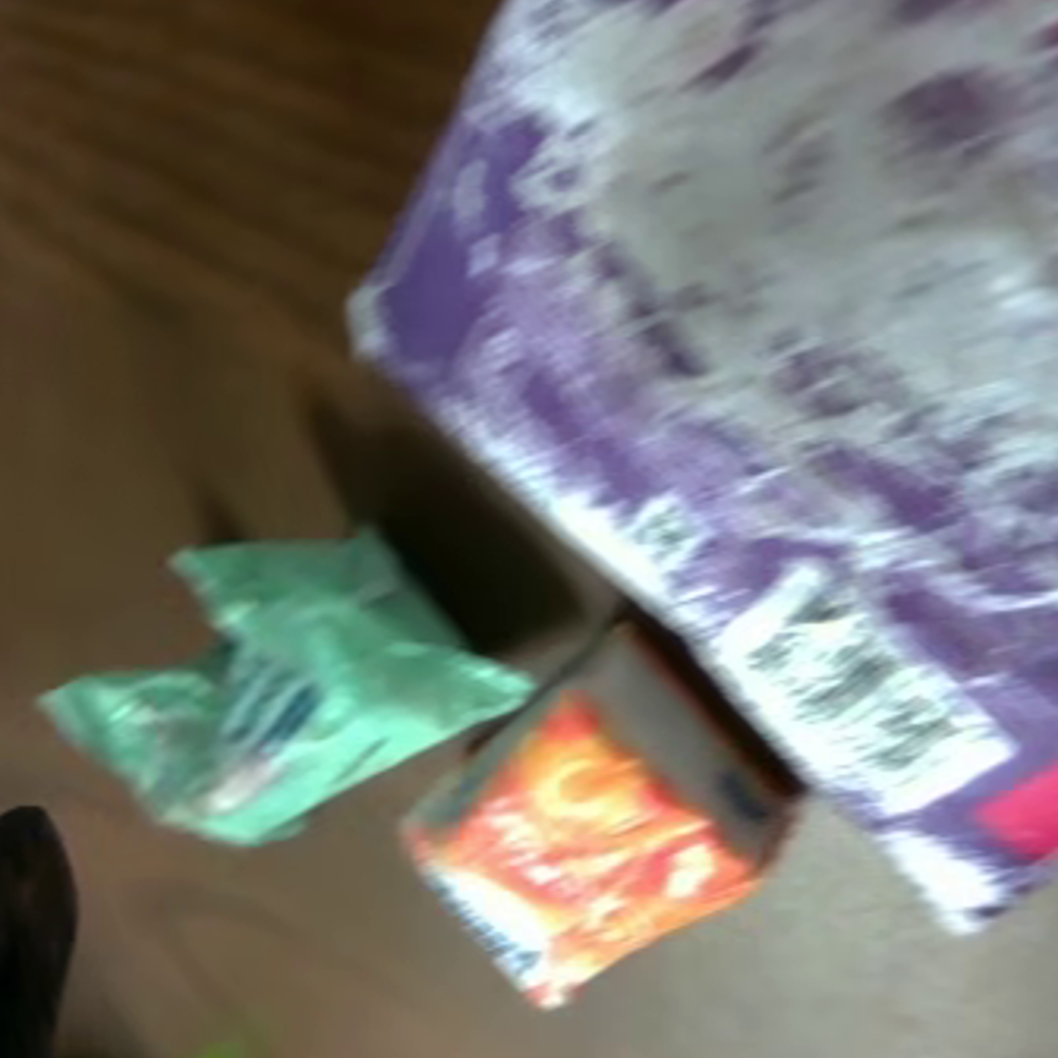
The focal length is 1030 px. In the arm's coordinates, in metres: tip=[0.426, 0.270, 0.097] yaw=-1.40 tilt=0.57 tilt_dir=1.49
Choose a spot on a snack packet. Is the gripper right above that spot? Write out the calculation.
Snack packet: pixel (599, 832)
Spot straight below the gripper: (740, 678)
Error right in the image ≈ -0.037 m
Error up in the image ≈ -0.055 m
Image right, in the arm's axes = (cos(yaw), sin(yaw)) = (cos(-1.40), sin(-1.40)) = (0.170, -0.985)
Image up, in the arm's axes = (-sin(yaw), cos(yaw)) = (0.985, 0.170)
Move = error right × image right + error up × image up = -0.037 × (0.170, -0.985) + (-0.055) × (0.985, 0.170) = (-0.060, 0.027) m
Goal = tip + move = (0.426, 0.270) + (-0.060, 0.027) = (0.366, 0.297) m
Length of the move = √((-0.060)² + 0.027²) = 0.066 m
Lined up (within 0.02 m)? 0.066 ≥ 0.02, so no
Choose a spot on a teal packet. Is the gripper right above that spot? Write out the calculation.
Teal packet: pixel (341, 684)
Spot straight below the gripper: (740, 678)
Error right in the image ≈ -0.094 m
Error up in the image ≈ -0.038 m
Image right, in the arm's axes = (cos(yaw), sin(yaw)) = (cos(-1.40), sin(-1.40)) = (0.170, -0.985)
Image up, in the arm's axes = (-sin(yaw), cos(yaw)) = (0.985, 0.170)
Move = error right × image right + error up × image up = -0.094 × (0.170, -0.985) + (-0.038) × (0.985, 0.170) = (-0.053, 0.086) m
Goal = tip + move = (0.426, 0.270) + (-0.053, 0.086) = (0.373, 0.356) m
Length of the move = √((-0.053)² + 0.086²) = 0.101 m
Lined up (within 0.02 m)? 0.101 ≥ 0.02, so no
